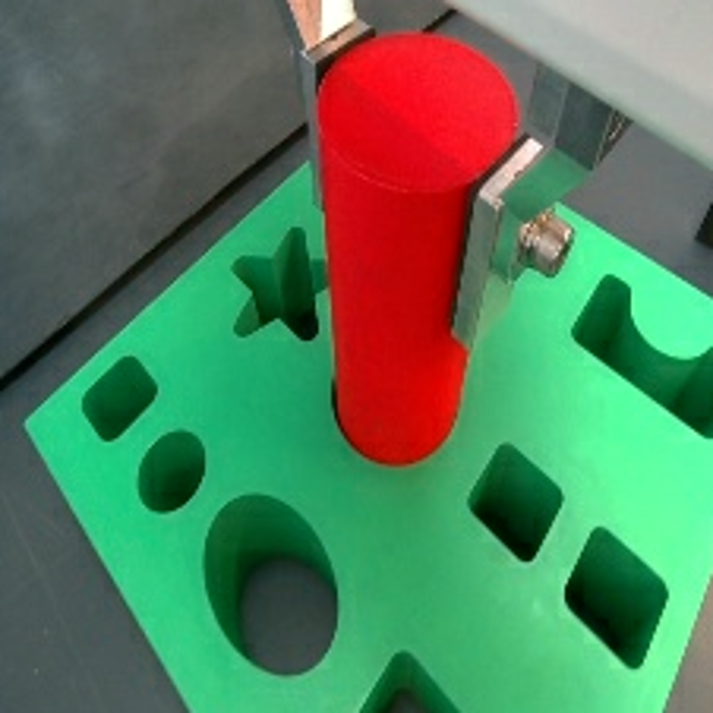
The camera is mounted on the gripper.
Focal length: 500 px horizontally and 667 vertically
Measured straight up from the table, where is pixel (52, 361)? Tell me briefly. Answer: Its height is 0.0 centimeters.
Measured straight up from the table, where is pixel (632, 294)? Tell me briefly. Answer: It's 4.9 centimeters up.
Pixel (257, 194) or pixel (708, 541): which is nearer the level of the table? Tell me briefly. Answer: Pixel (257, 194) is lower.
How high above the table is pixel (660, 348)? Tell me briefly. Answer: It's 4.9 centimeters up.
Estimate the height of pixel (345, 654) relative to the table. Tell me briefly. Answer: Its height is 4.9 centimeters.
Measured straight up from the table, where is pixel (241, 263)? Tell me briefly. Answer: It's 4.8 centimeters up.
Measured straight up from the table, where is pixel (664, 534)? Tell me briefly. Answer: It's 4.9 centimeters up.
